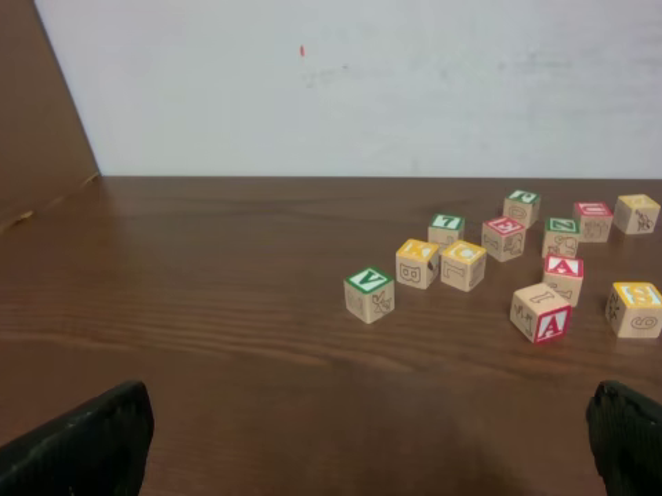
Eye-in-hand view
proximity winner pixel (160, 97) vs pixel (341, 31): pixel (341, 31)
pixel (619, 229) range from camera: 44.3 cm
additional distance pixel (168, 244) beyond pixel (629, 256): 11.3 cm
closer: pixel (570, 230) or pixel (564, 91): pixel (570, 230)
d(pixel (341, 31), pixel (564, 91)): 27.8 cm
